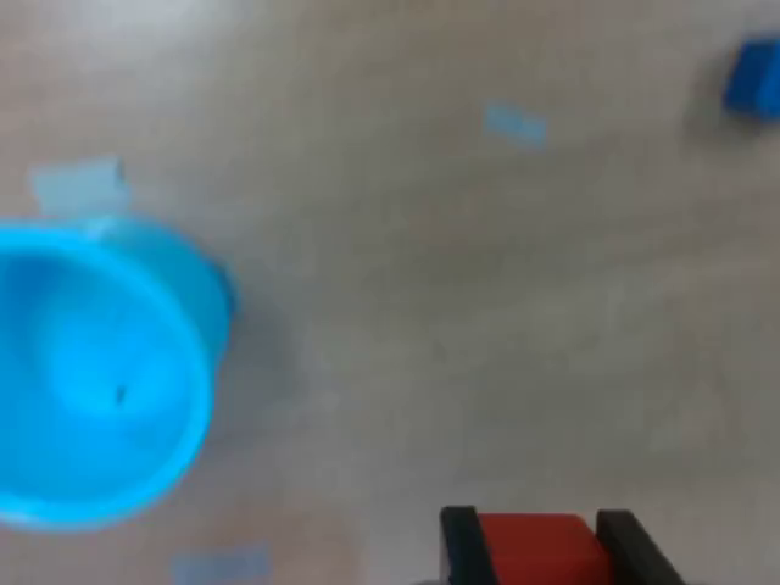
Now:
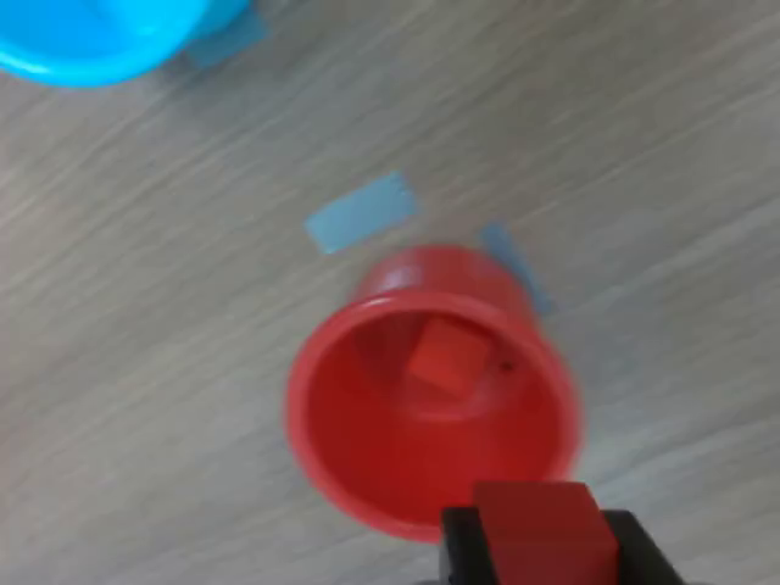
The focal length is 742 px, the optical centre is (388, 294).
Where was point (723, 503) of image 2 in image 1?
out of view
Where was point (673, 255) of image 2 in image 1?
out of view
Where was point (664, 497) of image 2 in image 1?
out of view
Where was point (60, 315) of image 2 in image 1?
out of view
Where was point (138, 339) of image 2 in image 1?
out of view
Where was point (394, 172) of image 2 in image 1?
[256, 550]
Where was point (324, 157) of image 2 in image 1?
[199, 524]
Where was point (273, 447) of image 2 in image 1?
out of view
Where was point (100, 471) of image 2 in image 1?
out of view
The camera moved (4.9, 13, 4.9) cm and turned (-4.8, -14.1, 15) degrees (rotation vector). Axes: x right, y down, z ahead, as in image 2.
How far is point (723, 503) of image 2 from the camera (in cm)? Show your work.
Match in image 1: out of view, so can't triangulate
Depth ≈ 32.4 cm
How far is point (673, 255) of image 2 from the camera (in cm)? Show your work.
Match in image 1: out of view, so can't triangulate
Depth ≈ 28.4 cm
